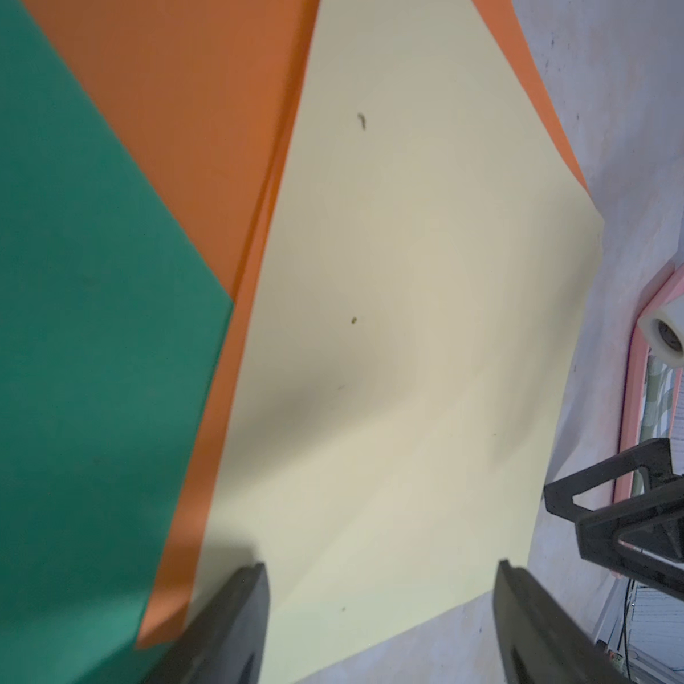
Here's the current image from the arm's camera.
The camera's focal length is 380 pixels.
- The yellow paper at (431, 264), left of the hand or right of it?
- Right.
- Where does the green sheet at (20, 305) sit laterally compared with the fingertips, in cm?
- 4.8cm to the left, more or less.
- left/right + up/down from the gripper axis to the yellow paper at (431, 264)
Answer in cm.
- It's 1.9cm to the right and 5.9cm up in the gripper's frame.
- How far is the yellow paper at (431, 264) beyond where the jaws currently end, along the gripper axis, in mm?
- 51mm.
